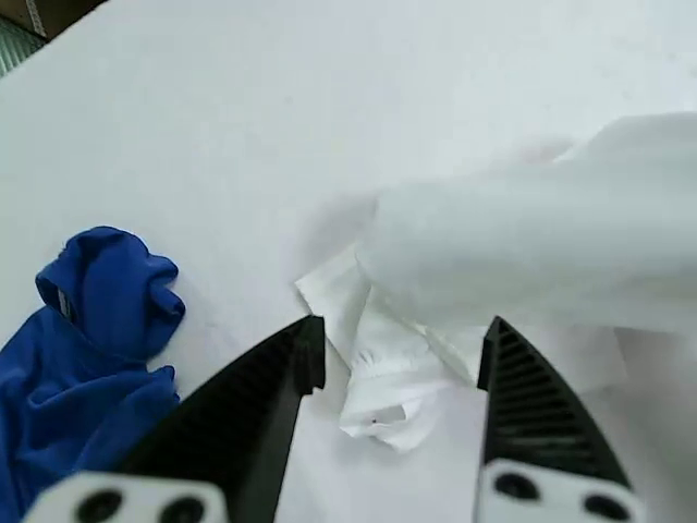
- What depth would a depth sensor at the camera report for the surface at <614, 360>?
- Around 282mm.
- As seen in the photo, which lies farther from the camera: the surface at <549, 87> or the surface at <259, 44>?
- The surface at <259, 44>.
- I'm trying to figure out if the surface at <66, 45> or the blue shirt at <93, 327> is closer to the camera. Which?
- The blue shirt at <93, 327> is the nearer one.
